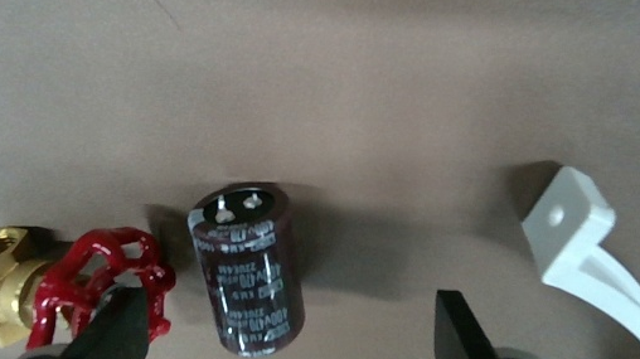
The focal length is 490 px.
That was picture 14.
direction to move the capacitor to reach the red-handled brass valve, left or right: left
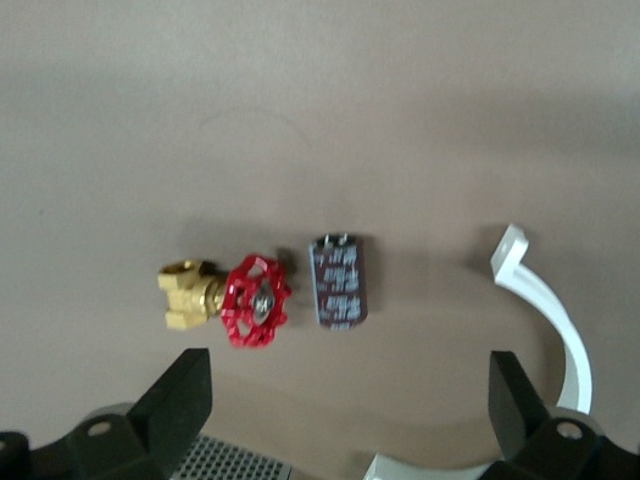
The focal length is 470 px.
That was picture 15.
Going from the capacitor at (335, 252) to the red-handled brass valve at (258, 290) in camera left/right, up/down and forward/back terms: 41mm left, 20mm down and 1mm forward.
